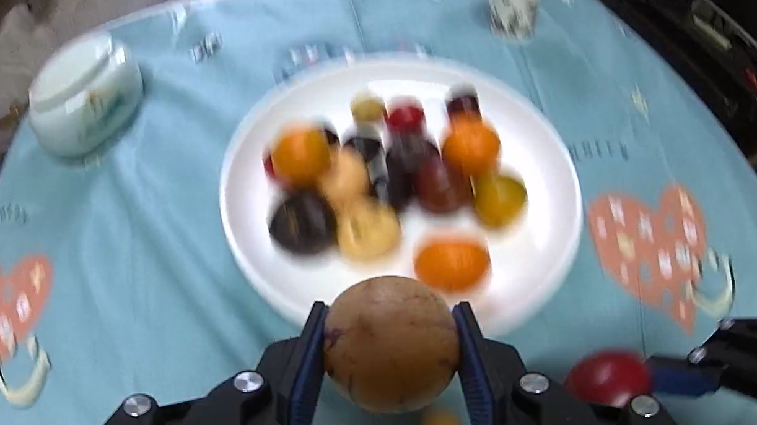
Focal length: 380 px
**Question:** Tell me which of the paper cup and the pale lidded ceramic jar sits nearer to the lens.
**Answer:** The pale lidded ceramic jar

**Question:** Tell me which of the red fruit at column 609, row 375 and the white plate sits nearer to the lens.
**Answer:** The red fruit

**Question:** Tell me which of the blue tablecloth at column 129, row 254 and the round brown fruit at column 393, row 347 sits nearer to the lens.
**Answer:** The round brown fruit

**Question:** Let me know whether the round brown fruit at column 393, row 347 exceeds 2 in in width. Answer yes or no.
**Answer:** No

